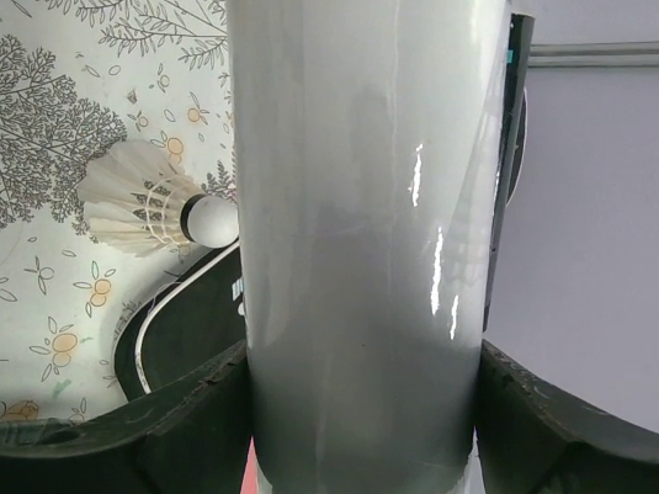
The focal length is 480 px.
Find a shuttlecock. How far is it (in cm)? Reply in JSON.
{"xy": [145, 207], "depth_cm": 24.9}
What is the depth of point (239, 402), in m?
0.121
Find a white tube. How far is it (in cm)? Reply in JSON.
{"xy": [370, 88], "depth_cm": 9.3}
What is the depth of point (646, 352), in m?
0.688
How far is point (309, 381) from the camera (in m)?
0.111
